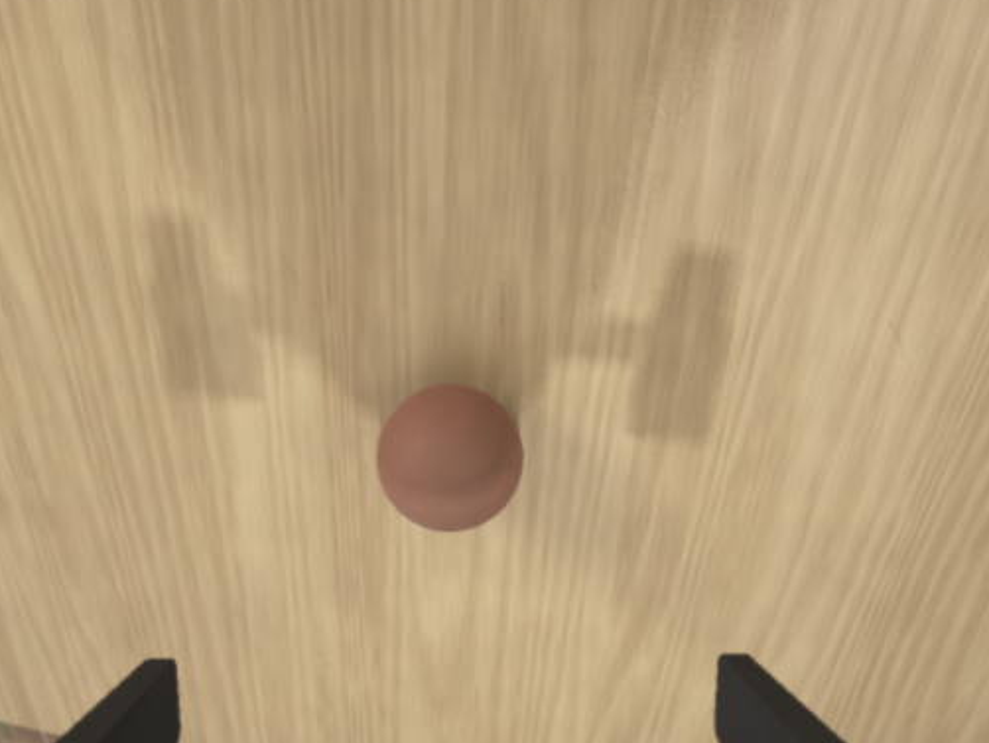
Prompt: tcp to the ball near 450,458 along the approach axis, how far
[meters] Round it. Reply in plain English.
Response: The gripper's remaining advance to be level with the ball near 450,458 is 0.10 meters.

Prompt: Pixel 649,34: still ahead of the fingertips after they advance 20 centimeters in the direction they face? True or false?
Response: False

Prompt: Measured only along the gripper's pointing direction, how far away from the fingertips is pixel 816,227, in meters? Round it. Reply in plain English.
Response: Looking down the gripper's axis, the fingertips are behind pixel 816,227 by 0.10 meters.

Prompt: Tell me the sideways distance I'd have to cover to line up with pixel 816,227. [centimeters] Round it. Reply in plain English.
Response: Taken left-right from the claw, pixel 816,227 is located 11 centimeters right.

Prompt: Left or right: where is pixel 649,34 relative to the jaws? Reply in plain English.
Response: Compared with the jaws, pixel 649,34 is off to the right.

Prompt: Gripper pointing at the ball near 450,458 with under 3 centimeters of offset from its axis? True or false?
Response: True

